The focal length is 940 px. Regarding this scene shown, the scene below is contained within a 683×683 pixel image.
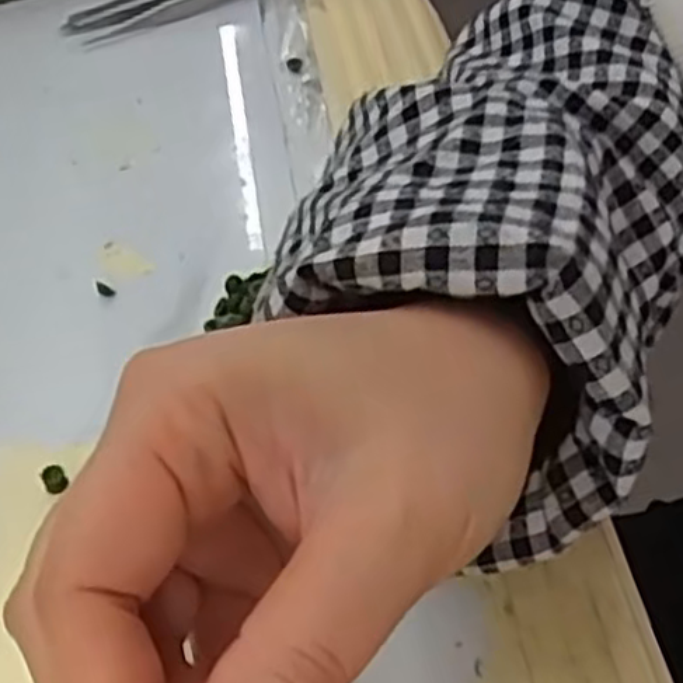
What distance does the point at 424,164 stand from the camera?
223 mm

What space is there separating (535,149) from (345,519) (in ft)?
0.34

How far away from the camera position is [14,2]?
1.596 feet

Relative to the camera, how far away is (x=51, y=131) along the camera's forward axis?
0.42 metres

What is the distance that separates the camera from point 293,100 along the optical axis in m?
0.42

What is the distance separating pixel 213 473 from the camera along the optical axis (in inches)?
6.37

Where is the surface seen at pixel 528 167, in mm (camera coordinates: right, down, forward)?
(41, -38, 215)

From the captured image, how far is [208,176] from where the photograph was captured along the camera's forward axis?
0.40m

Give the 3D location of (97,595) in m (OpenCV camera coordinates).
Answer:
(-0.040, 0.042, 0.147)

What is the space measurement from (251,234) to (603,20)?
14.4 cm

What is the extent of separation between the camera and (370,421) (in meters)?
0.17

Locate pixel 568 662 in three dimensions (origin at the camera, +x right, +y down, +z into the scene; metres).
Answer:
(0.062, 0.088, 0.249)

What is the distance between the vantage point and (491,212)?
7.73 inches

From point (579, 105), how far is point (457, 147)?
0.260 ft

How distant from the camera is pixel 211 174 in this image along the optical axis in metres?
0.40
